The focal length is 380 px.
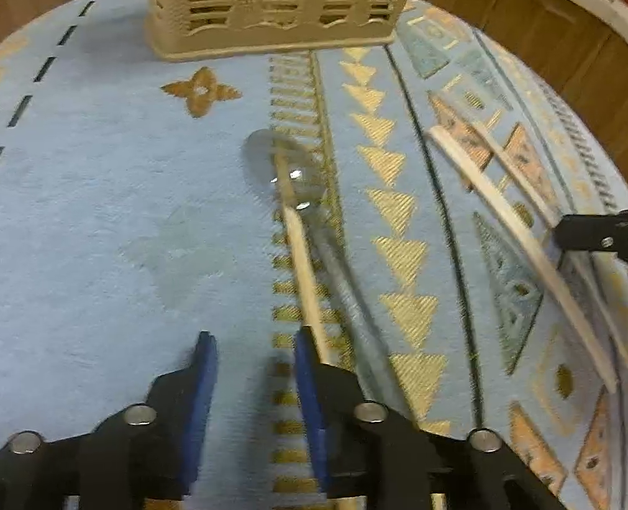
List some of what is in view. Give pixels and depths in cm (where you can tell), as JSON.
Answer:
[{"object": "clear-bowled spoon", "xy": [294, 169]}, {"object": "wooden chopstick", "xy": [304, 271], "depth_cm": 15.3}]

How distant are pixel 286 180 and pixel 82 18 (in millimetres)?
209

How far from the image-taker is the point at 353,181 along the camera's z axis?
18.5 cm

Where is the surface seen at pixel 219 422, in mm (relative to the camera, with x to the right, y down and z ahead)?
(-31, 58, 120)

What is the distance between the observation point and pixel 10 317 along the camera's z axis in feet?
0.365

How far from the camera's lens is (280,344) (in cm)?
13.9

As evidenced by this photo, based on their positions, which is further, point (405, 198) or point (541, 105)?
point (541, 105)

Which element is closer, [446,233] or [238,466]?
[238,466]

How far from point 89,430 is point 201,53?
208 mm

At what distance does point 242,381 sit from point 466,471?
0.085 meters

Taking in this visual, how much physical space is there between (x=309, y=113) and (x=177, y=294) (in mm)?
124

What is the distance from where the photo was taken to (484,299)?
17.5cm

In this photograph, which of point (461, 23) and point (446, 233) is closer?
point (446, 233)

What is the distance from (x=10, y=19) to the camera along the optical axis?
25.0 cm

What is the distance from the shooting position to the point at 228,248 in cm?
15.1

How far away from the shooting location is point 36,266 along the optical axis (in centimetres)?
12.4

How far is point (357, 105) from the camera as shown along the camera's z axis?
216 millimetres

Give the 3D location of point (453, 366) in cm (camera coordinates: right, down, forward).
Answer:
(6.2, 4.8, 15.4)
